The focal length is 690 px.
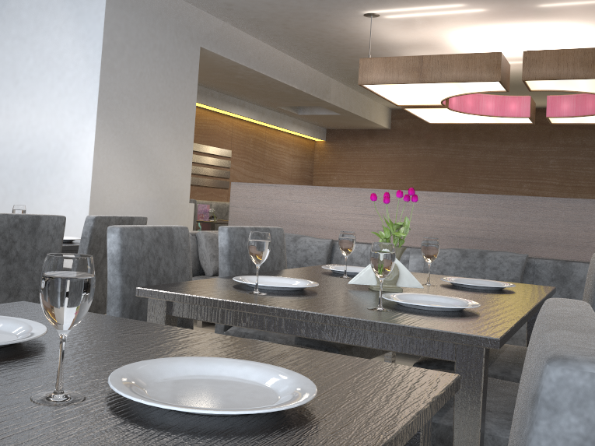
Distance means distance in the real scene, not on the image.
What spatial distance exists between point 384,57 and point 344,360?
4.96 m

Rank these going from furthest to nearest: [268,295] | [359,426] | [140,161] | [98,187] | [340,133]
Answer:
[340,133] → [140,161] → [98,187] → [268,295] → [359,426]

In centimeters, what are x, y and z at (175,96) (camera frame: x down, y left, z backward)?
(-103, 100, -555)

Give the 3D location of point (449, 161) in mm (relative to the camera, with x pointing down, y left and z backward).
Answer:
(-944, -2309, -10601)

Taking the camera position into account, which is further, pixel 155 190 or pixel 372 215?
pixel 155 190

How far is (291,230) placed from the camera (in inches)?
205

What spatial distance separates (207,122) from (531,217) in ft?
15.8

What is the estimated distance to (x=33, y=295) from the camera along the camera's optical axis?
220 centimetres

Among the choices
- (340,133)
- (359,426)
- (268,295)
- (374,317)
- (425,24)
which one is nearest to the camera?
(359,426)

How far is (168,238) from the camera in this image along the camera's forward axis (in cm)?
192

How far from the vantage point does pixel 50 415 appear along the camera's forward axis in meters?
0.62

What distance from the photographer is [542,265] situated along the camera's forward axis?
14.3ft

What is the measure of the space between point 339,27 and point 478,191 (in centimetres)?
500

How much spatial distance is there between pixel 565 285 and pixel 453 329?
10.7 ft

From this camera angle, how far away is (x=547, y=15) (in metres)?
5.52

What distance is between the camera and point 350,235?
209 cm

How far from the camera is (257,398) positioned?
73cm

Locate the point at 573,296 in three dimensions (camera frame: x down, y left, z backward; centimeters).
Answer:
(43, -163, -424)

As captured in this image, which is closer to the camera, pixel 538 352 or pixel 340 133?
pixel 538 352

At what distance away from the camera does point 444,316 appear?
1440 mm

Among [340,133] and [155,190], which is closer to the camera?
[155,190]

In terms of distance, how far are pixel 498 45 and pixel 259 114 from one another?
3626 millimetres

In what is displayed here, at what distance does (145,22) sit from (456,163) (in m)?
6.53
